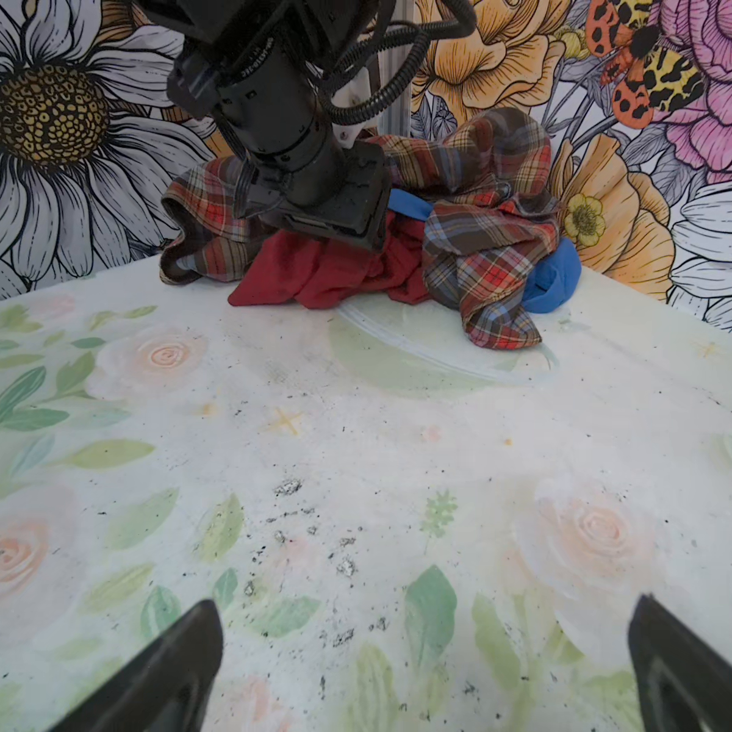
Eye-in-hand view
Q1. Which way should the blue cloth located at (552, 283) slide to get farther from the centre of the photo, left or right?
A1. Right

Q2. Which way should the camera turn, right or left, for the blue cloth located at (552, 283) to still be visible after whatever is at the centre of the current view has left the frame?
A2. Right

